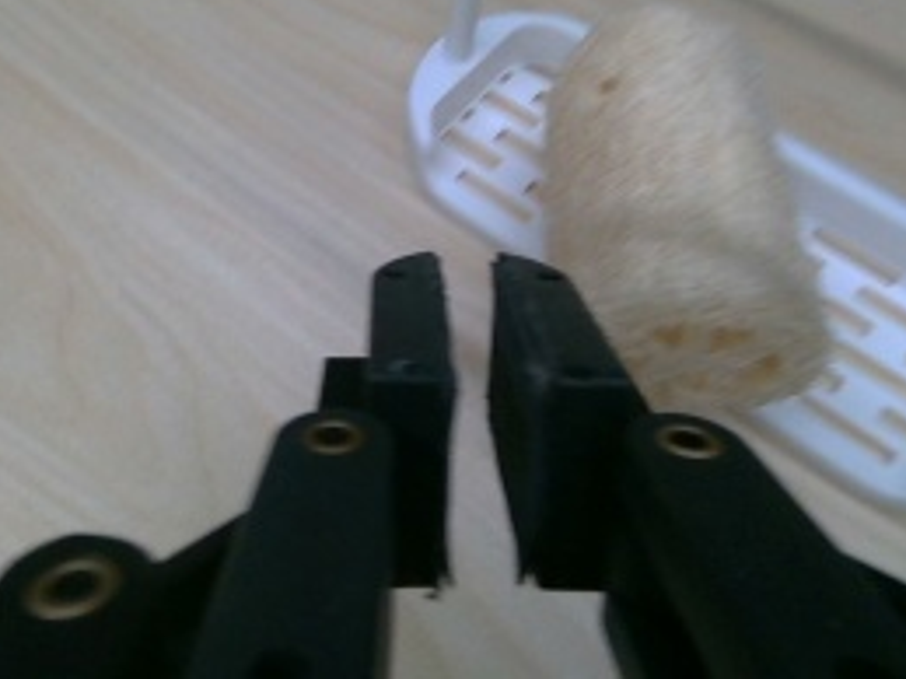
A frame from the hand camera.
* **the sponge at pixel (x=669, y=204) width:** 4.7 cm
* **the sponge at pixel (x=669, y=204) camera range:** 14.3 cm
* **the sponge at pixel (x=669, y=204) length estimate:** 8.6 cm
